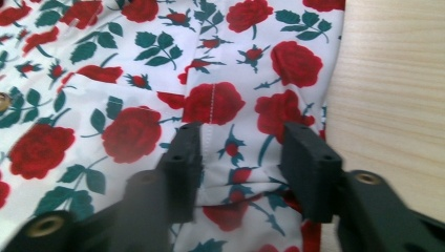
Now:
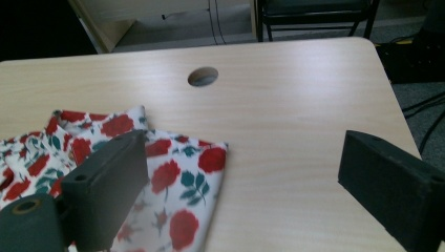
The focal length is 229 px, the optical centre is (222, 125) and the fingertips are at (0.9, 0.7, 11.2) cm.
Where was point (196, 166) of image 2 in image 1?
[301, 5]
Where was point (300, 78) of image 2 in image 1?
out of view
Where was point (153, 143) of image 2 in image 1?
out of view
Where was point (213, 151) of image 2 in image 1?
out of view
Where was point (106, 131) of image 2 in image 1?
out of view
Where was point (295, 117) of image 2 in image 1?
out of view
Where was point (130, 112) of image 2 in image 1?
out of view
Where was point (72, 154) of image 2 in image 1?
out of view
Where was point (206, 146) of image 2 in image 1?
out of view
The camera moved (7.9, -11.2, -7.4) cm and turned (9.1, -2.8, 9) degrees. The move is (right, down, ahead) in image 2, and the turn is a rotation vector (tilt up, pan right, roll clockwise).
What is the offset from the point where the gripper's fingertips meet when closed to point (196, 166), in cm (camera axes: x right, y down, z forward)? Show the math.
Match in image 1: (301, 5)
Lens distortion: small
Without the rotation = (301, 5) rotated by (-9.1, 2.8, -9) degrees = (292, 36)
Disparity in y = 36 - 166 = -130 px
Pixels from centre = 36 - 125 = -89 px
Depth = (focal length · move down - pixels from centre · move ahead) / disparity = (229 · (-11.2) - (-89) · (-7.4)) / (-130) = (-2564.8 - 658.6) / (-130) = -3223.4 / (-130) = 24.8 cm
Right of the camera = (x - centre x) · depth / focal length = (196 - 222) · 24.8 / 229 = -2.8 cm
Down from the camera = (y - centre y) · depth / focal length = (166 - 125) · 24.8 / 229 = 4.4 cm
From the fingertips = (right, down, depth) - fingertips = (-2.8, 4.4, 24.8) - (0.9, 0.7, 11.2) = (-3.7, 3.7, 13.6) cm
Between the fingers? no
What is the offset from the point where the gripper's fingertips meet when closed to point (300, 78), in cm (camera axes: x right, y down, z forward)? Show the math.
Match in image 1: out of view, so can't triangulate
Depth by eye ≈ 31.4 cm
Right of the camera = (x - centre x) · depth / focal length = (300 - 222) · 31.4 / 229 = 10.7 cm
Down from the camera = (y - centre y) · depth / focal length = (78 - 125) · 31.4 / 229 = -6.4 cm
From the fingertips = (right, down, depth) - fingertips = (10.7, -6.4, 31.4) - (0.9, 0.7, 11.2) = (9.8, -7.1, 20.2) cm
Between the fingers? no
